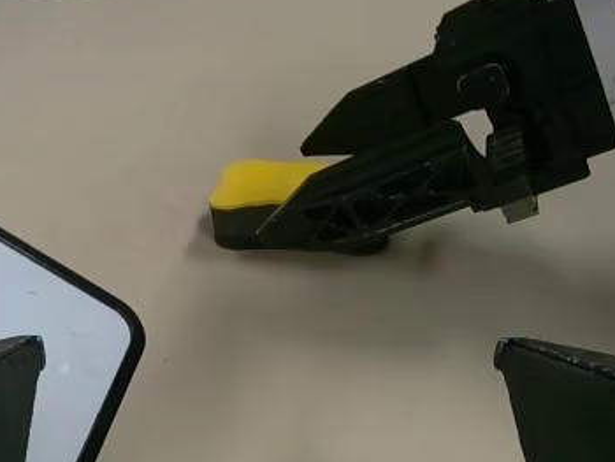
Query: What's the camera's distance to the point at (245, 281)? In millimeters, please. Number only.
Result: 256
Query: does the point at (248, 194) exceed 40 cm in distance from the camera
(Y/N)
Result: N
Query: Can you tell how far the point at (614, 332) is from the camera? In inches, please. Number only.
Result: 9.3
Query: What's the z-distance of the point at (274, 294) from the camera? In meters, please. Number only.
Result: 0.252
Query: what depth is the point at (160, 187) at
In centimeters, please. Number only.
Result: 31.1
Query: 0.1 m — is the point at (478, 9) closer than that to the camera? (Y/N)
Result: N
